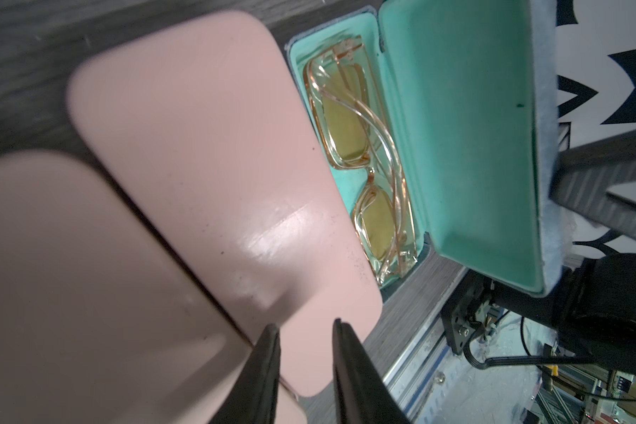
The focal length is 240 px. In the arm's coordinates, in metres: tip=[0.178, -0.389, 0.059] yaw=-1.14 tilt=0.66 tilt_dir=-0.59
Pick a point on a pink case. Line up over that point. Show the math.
Pink case: at (188, 112)
Spot straight below the gripper: (290, 324)
Error right in the image ≈ -0.036 m
Error up in the image ≈ 0.079 m
Image right, in the arm's axes = (cos(yaw), sin(yaw)) = (cos(-1.14), sin(-1.14)) = (0.418, -0.909)
Image up, in the arm's axes = (-sin(yaw), cos(yaw)) = (0.909, 0.418)
Move = error right × image right + error up × image up = -0.036 × (0.418, -0.909) + 0.079 × (0.909, 0.418) = (0.057, 0.066) m
Target = tip + move = (0.178, -0.389) + (0.057, 0.066) = (0.235, -0.323) m
Distance to move = √(0.057² + 0.066²) = 0.087 m
Lined up before moving (within 0.02 m)? 0.087 ≥ 0.02, so no
